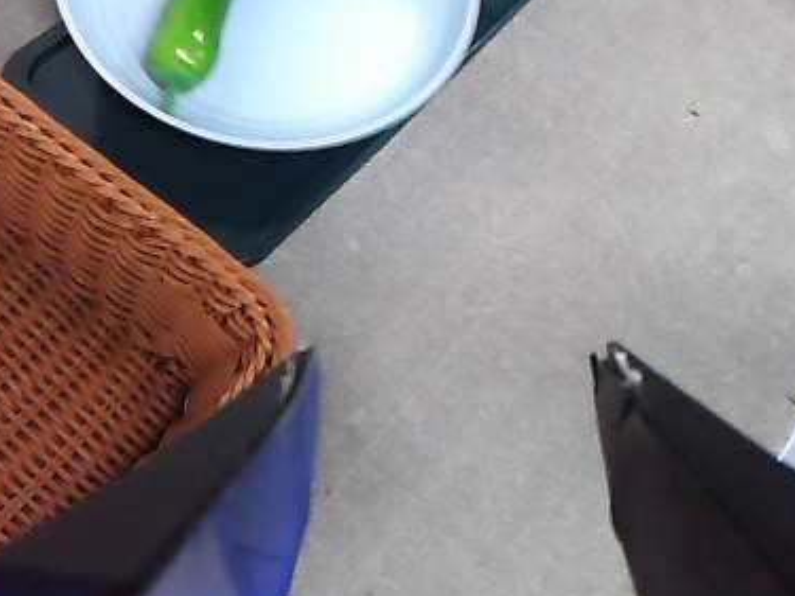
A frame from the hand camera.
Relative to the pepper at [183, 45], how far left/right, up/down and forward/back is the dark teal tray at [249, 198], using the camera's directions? 1.4 inches right, 2.9 inches down, 0.5 inches back.
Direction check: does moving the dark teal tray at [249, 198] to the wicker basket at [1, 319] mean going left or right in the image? Left.
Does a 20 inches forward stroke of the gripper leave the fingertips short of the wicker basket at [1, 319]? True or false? False.
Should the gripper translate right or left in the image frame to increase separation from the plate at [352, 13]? Right.
